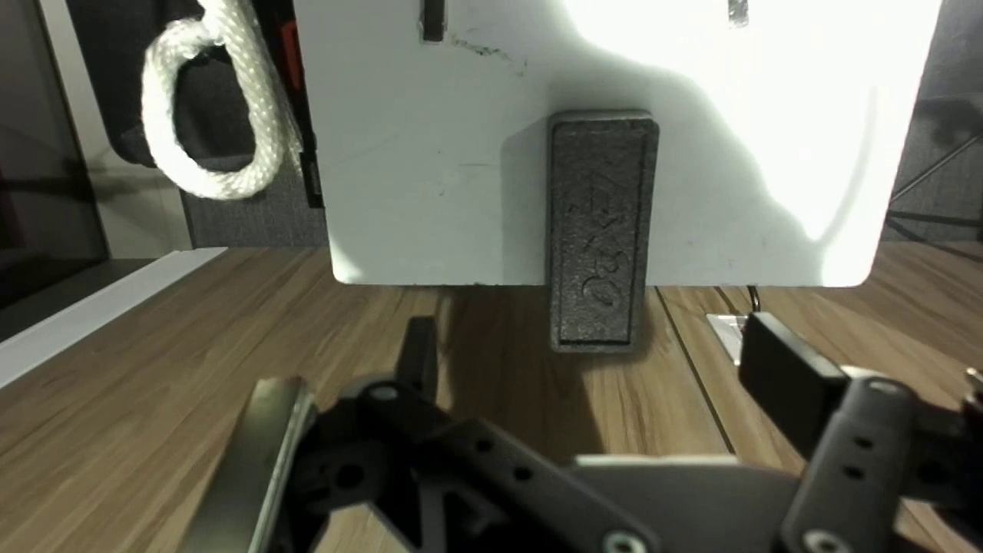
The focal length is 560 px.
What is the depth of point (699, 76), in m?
0.270
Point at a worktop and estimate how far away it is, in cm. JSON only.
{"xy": [349, 338], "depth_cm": 84.9}
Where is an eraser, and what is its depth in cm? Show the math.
Location: (603, 231)
Edge pixels: (597, 352), (604, 111)
Apparent span = sqrt((604 - 597)^2 + (352 - 111)^2) = 241 px
True span ≈ 12.5 cm
Depth = focal length * true span / apparent span = 560 * 12.5 / 241 = 29.0 cm
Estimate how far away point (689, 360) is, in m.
0.764
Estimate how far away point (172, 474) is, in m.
0.575
